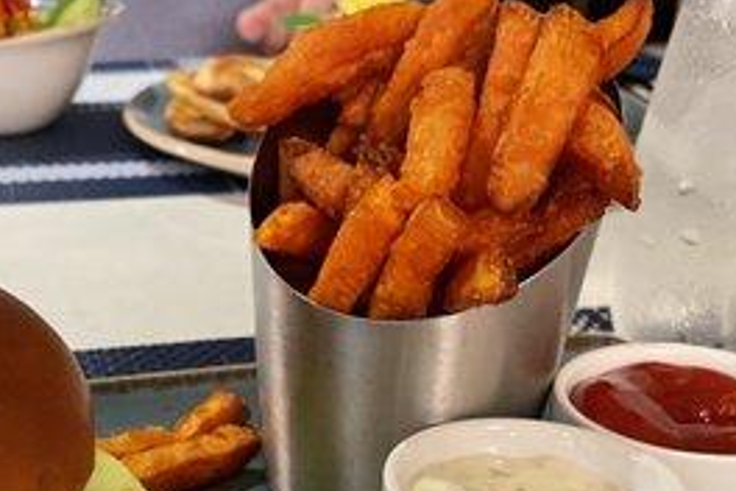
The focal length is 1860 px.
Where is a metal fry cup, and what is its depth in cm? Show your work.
Pixel: (386, 369)
Endpoints: (263, 414), (575, 297)
Size in pixels = √((575 - 263)² + (414 - 297)²) = 333 px
True size ≈ 8.4 cm
Depth = focal length · true size / size in pixels = 1860 · 8.4 / 333 = 46.9 cm
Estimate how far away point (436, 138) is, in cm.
44.0
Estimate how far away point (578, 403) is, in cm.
46.9
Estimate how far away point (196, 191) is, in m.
0.759
